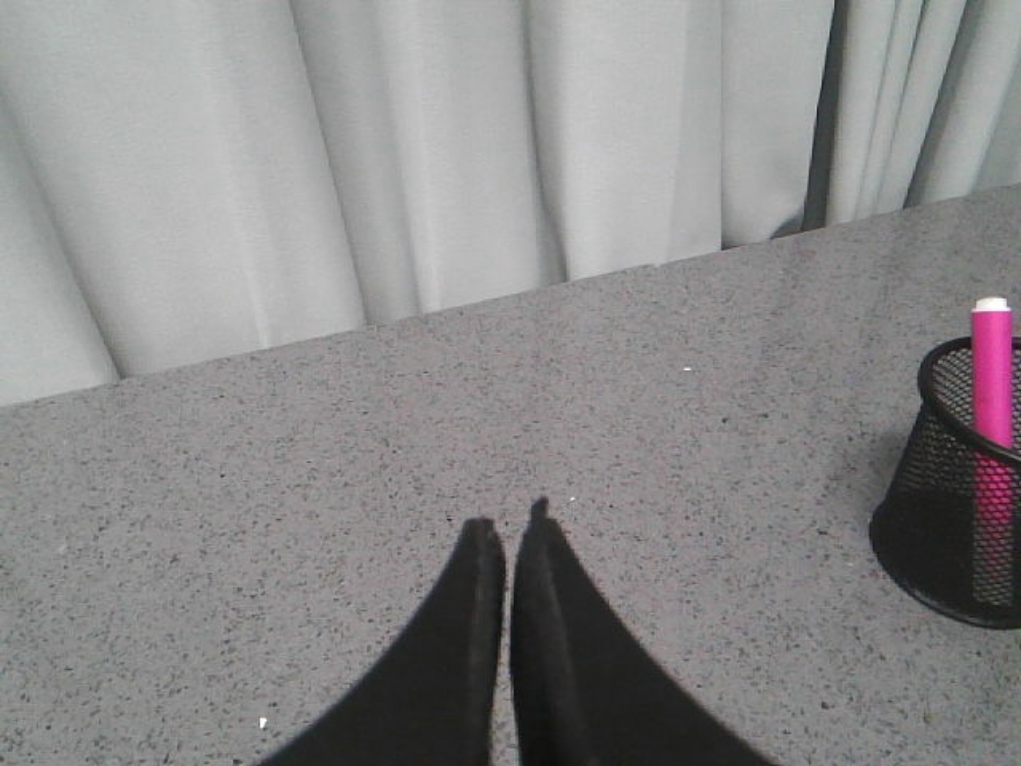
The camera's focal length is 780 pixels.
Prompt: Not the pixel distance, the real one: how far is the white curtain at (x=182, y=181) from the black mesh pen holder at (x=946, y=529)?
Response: roughly 43 cm

